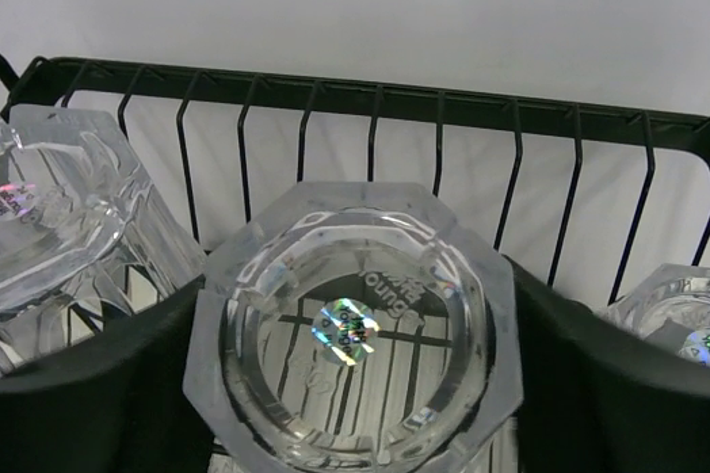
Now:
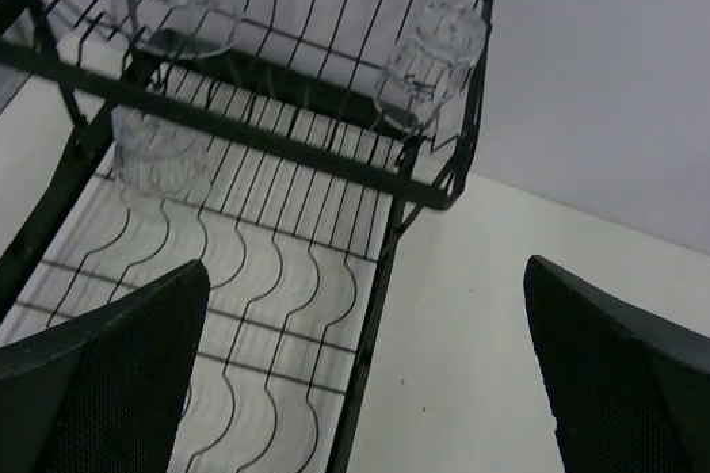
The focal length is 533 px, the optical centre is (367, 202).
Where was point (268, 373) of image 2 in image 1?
out of view
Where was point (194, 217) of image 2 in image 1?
out of view
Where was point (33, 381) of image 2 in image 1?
on the gripper
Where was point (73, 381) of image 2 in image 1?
on the gripper
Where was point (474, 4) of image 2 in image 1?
[687, 163]
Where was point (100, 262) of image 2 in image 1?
out of view
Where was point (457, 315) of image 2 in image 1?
out of view
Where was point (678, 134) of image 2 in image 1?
out of view
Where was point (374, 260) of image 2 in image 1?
out of view
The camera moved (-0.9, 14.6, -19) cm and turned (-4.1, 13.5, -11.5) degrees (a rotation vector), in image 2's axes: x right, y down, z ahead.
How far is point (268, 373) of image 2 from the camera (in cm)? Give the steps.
In image 1: out of view, so can't triangulate
Depth by eye ≈ 45.0 cm
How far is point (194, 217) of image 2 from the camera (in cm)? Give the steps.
In image 1: out of view, so can't triangulate
Depth by eye ≈ 49.7 cm
